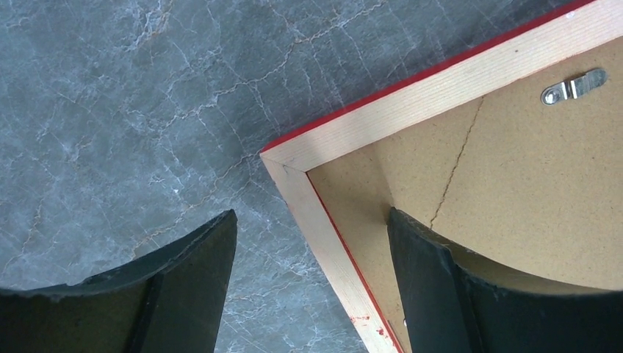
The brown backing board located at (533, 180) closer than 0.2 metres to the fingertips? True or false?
true
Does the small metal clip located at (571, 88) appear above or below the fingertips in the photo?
above
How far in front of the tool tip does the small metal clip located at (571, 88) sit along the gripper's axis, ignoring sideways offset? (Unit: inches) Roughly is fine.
1 inch
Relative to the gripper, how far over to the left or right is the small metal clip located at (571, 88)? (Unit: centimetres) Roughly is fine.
right: 10 centimetres
